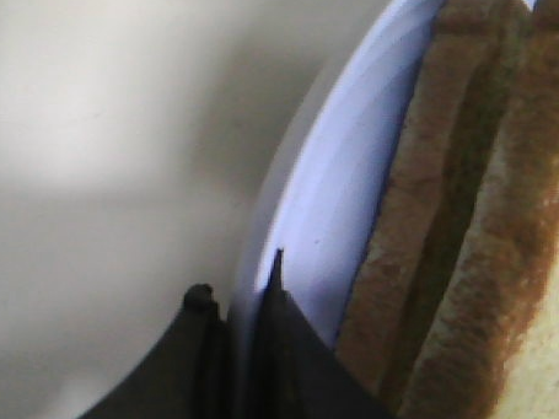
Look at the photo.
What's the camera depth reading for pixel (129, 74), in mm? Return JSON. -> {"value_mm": 164}
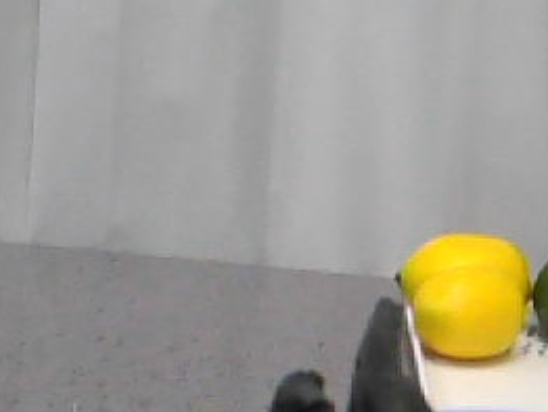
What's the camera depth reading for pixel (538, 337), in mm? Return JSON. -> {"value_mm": 673}
